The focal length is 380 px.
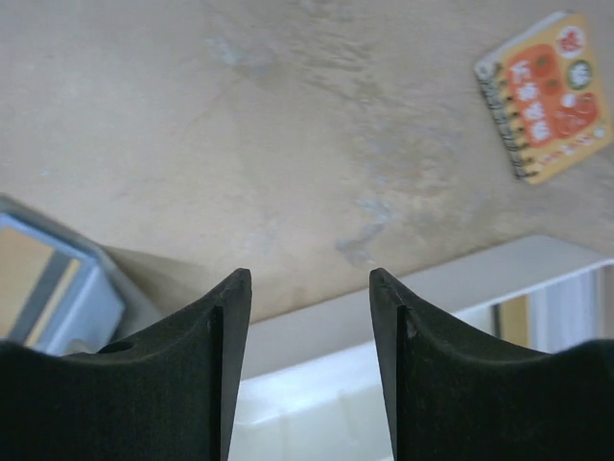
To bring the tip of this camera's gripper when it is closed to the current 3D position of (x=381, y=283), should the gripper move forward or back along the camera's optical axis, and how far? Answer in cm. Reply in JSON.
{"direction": "back", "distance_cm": 2.1}

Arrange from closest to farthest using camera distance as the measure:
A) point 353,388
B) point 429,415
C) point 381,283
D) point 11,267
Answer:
point 429,415, point 381,283, point 11,267, point 353,388

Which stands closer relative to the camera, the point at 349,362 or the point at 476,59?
the point at 476,59

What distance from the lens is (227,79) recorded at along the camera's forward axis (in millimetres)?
262

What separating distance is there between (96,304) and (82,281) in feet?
0.095

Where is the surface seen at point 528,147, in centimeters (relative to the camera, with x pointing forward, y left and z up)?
(29.3, -16.9, 6.9)

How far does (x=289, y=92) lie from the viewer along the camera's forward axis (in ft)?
0.886

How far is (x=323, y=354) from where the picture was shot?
0.776 ft

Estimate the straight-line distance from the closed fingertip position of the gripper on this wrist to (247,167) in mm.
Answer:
154

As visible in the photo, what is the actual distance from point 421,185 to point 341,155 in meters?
0.071

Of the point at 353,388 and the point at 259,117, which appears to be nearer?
the point at 259,117

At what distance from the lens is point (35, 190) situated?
26.4cm

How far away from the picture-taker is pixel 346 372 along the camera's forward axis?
12.94 inches

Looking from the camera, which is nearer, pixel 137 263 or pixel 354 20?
pixel 354 20

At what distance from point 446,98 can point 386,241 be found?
0.394ft

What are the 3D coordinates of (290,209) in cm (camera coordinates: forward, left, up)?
(29.3, 1.8, 2.0)

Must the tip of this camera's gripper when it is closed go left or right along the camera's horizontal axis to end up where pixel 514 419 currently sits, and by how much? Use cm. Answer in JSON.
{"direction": "right", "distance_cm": 2.8}

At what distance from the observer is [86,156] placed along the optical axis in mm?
263

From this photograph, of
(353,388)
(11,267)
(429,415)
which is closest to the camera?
(429,415)

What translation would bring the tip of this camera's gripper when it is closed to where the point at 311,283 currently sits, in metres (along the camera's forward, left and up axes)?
(0.162, 0.001, -0.024)

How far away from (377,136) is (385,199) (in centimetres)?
4.9

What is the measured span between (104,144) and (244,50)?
0.387 ft

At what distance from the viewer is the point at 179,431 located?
72mm

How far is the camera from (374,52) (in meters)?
0.271

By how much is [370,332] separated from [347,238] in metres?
0.085

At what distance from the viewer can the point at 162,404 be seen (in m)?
0.063

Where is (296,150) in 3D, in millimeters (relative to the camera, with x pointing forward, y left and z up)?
(282, 12, 64)
